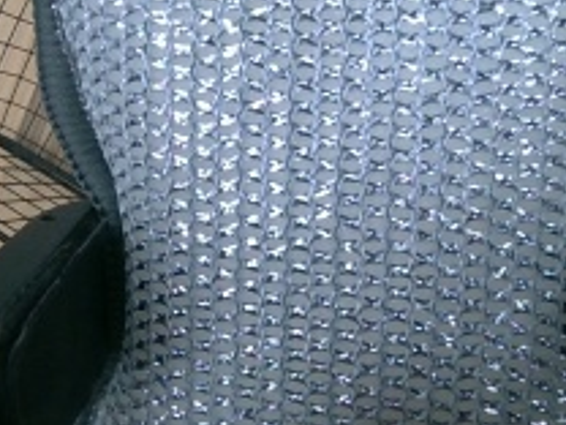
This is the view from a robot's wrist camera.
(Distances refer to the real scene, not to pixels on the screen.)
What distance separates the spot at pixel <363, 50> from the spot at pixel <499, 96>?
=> Best guess: 0.018 meters.
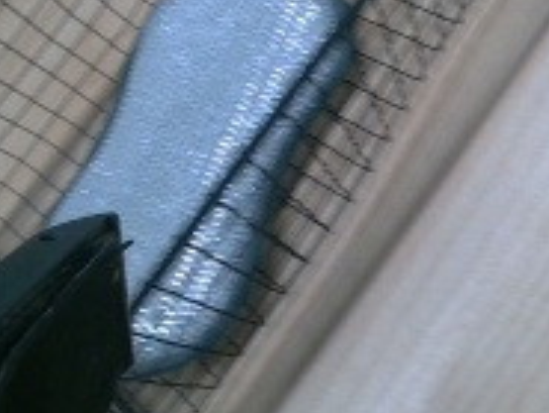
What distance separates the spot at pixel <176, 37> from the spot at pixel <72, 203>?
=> Best guess: 0.078 meters.
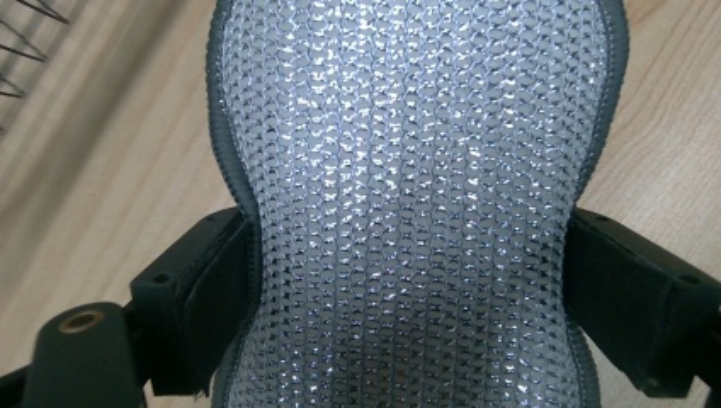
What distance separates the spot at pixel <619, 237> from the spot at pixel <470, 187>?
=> Best guess: 0.031 meters.
